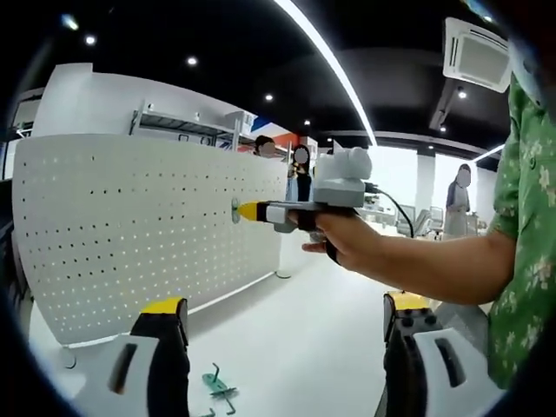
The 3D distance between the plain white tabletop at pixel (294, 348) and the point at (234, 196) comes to 14.0 inches.
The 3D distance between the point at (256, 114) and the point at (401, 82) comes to 120.5 inches.
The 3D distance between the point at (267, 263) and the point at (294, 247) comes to 13.7 inches.
